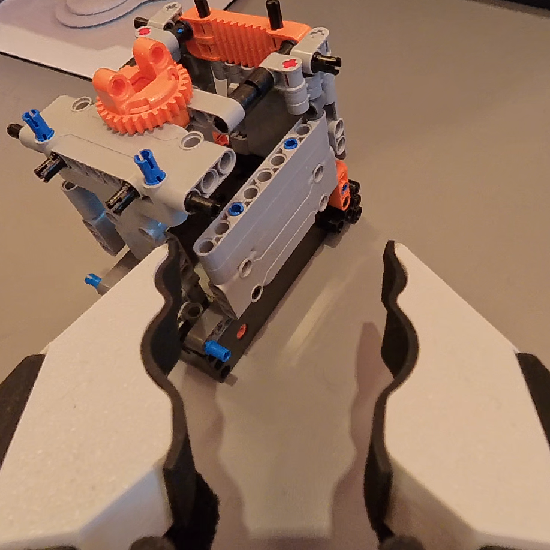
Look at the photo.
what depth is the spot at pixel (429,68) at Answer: Estimated at 28.5 cm.
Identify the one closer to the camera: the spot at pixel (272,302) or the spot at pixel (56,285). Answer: Going with the spot at pixel (272,302).
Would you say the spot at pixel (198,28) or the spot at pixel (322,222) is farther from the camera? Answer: The spot at pixel (322,222) is deeper.
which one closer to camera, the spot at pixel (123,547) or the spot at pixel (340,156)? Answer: Closer: the spot at pixel (123,547)
